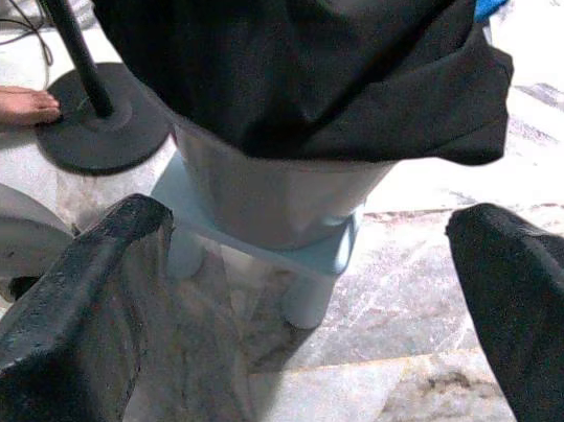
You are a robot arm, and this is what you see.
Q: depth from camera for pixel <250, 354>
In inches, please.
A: about 29.4 in
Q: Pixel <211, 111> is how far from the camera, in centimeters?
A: about 25.6 cm
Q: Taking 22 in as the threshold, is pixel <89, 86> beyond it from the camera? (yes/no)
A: yes
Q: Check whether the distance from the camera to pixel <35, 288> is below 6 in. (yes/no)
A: yes
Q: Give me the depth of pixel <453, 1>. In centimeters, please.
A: about 30.4 cm
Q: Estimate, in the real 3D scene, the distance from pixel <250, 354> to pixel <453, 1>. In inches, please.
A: about 24.7 in
